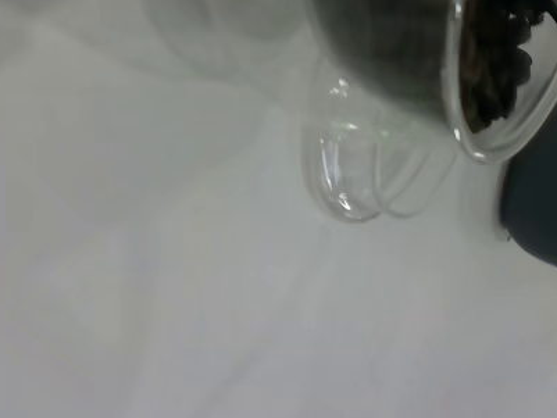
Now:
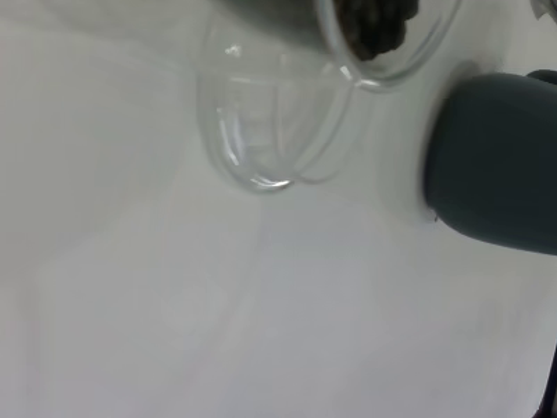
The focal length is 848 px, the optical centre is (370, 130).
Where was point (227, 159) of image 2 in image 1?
[323, 184]
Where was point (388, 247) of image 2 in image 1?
[462, 267]
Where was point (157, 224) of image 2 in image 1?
[257, 251]
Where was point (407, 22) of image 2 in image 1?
[518, 89]
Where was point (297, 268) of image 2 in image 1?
[378, 289]
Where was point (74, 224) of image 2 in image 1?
[186, 254]
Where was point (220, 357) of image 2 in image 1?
[302, 373]
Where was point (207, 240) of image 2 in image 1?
[300, 265]
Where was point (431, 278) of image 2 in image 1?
[500, 295]
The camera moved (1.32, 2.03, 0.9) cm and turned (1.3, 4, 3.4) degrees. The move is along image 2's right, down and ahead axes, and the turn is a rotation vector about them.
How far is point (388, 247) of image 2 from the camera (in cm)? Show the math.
Same point in image 1: (462, 267)
Lens distortion: small
Corrected for the turn = (462, 267) rotated by (-1.3, -4, -3.4) degrees = (411, 282)
Parallax in y = 282 - 247 = 35 px
Pixels from centre = 282 - 130 = 152 px
Depth = (focal length * move down - pixels from centre * move ahead) / parallax = (848 * 2.03 - 152 * 0.9) / 35 = (1721.44 - 136.8) / 35 = 1584.64 / 35 = 45.3 cm
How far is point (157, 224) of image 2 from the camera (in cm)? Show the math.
Same point in image 1: (257, 251)
Lens distortion: small
Corrected for the turn = (257, 251) rotated by (-1.3, -4, -3.4) degrees = (204, 281)
Parallax in y = 281 - 224 = 57 px
Pixels from centre = 281 - 130 = 151 px
Depth = (focal length * move down - pixels from centre * move ahead) / parallax = (848 * 2.03 - 151 * 0.9) / 57 = (1721.44 - 135.9) / 57 = 1585.54 / 57 = 27.8 cm
